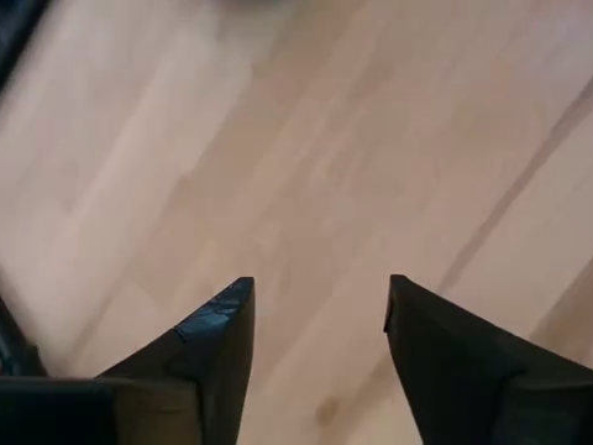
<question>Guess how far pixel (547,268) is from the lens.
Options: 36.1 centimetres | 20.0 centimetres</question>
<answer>20.0 centimetres</answer>
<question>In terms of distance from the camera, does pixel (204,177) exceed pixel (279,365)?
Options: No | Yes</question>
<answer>Yes</answer>
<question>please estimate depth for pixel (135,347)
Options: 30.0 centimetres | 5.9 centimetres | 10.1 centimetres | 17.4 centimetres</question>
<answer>30.0 centimetres</answer>
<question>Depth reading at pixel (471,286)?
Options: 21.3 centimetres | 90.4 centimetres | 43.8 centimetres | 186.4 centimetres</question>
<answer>21.3 centimetres</answer>
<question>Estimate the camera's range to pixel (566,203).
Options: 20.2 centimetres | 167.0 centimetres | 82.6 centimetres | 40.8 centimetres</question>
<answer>20.2 centimetres</answer>
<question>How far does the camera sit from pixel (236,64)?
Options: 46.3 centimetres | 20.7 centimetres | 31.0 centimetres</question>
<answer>31.0 centimetres</answer>
